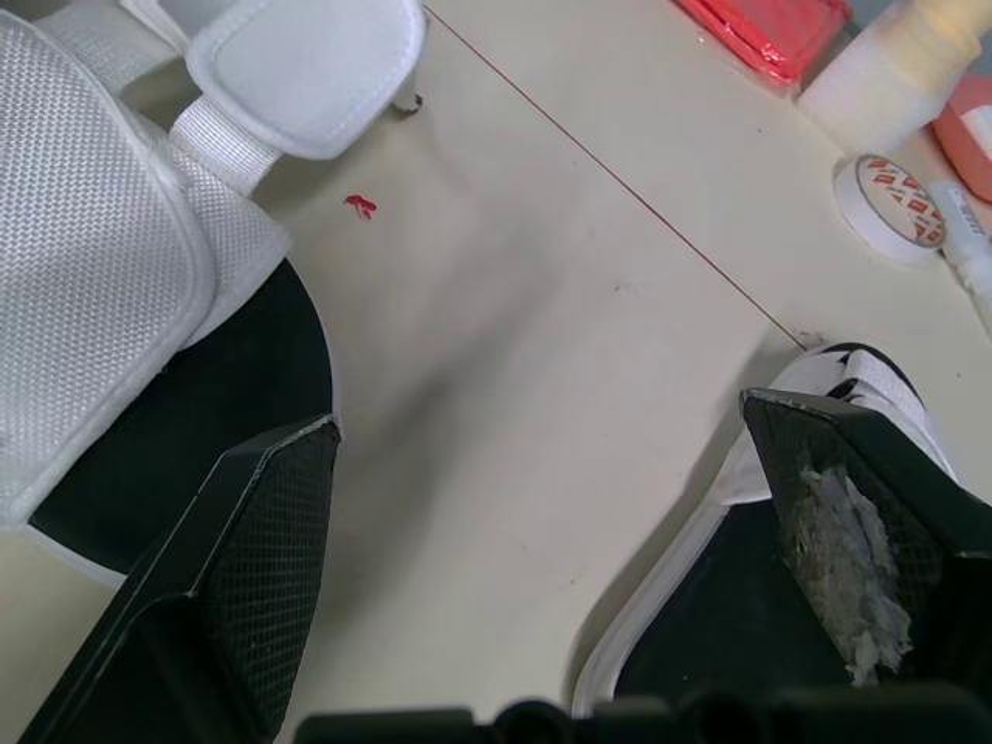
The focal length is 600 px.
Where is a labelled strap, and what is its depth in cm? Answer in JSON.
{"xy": [233, 154], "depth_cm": 15.1}
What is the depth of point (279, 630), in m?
0.07
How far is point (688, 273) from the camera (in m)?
0.32
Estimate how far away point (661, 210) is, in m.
0.33
